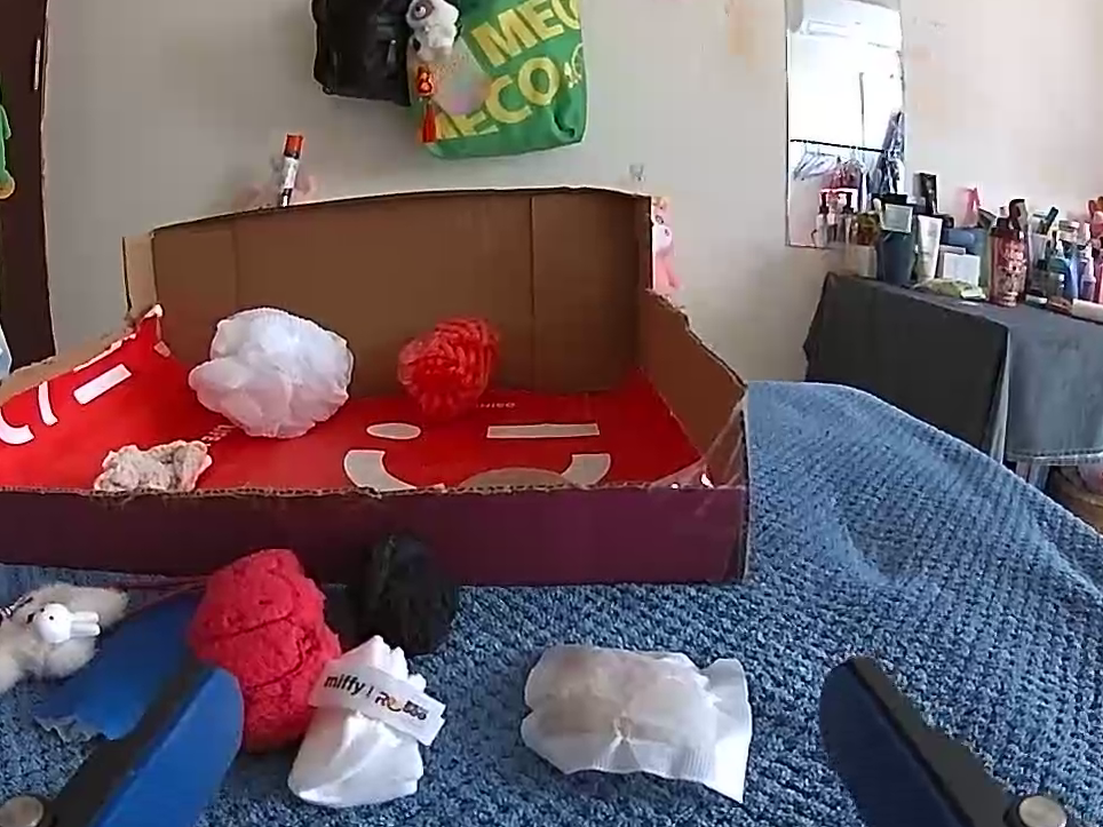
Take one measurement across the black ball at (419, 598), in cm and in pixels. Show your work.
True size ≈ 3.2 cm
Endpoints: (359, 575), (455, 613)
Apparent size = √((455 − 359)² + (613 − 575)²) = 103 px
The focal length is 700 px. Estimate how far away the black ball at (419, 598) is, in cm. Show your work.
Depth = focal length × true size ÷ apparent size = 700 × 3.2 ÷ 103 = 21.7 cm
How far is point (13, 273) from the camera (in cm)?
124.7
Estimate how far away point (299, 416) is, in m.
0.391
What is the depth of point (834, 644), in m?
0.203
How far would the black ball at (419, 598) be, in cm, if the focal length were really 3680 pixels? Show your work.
Depth = focal length × true size ÷ apparent size = 3680 × 3.2 ÷ 103 = 114.3 cm
